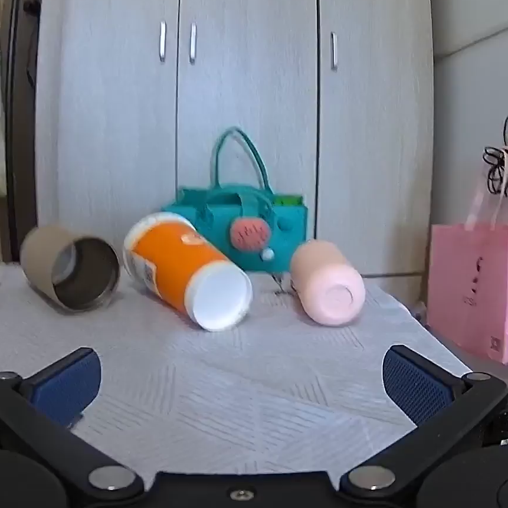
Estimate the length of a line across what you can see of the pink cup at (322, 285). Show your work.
Actual size ~ 5.6 cm
Opposite edges: (301, 304), (349, 263)
Size in pixels = sqrt((349 - 301)**2 + (304 - 263)**2) = 63 px
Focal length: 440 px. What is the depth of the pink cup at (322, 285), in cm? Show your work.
Depth = focal length * actual size / size in pixels = 440 * 5.6 / 63 = 39.1 cm
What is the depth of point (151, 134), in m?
1.007
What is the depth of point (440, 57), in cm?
108.1
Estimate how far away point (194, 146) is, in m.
1.028
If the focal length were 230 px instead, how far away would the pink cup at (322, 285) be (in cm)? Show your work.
Depth = focal length * actual size / size in pixels = 230 * 5.6 / 63 = 20.4 cm
